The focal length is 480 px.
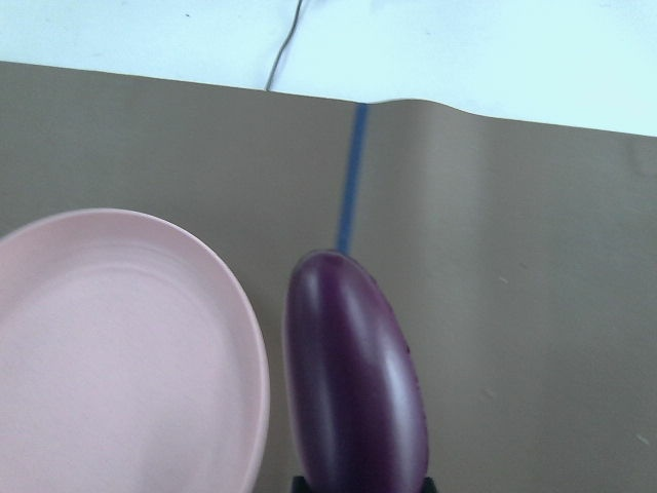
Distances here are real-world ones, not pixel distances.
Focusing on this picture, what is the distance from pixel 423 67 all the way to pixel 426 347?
1.115ft

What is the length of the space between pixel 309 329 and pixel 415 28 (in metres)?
0.493

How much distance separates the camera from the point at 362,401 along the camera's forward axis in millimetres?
125

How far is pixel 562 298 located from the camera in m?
0.308

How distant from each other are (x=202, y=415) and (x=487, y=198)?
0.237 m

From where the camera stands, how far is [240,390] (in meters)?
0.290

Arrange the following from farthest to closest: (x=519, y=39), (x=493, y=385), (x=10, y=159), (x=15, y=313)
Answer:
(x=519, y=39) > (x=10, y=159) > (x=15, y=313) > (x=493, y=385)

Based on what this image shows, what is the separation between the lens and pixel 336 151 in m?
0.360

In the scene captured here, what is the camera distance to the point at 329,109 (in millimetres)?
374

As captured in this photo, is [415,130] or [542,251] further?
[415,130]

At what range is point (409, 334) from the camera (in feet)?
1.000

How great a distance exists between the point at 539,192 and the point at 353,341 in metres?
0.258

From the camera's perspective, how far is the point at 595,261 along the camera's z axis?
316mm

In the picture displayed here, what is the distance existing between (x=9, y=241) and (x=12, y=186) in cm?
6.2

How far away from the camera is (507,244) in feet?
1.062

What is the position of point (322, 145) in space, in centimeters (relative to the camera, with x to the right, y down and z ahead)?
(-0.5, -7.9, 36.3)

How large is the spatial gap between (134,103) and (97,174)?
69mm

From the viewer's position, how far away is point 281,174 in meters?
0.355

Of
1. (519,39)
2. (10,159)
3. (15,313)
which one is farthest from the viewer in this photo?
(519,39)

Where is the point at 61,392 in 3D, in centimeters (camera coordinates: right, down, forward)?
(-16.8, 9.0, 29.9)

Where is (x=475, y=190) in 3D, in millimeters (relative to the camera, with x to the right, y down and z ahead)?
(105, -42, 341)

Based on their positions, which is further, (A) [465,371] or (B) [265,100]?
(B) [265,100]

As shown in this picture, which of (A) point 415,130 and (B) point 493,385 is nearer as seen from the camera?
(B) point 493,385
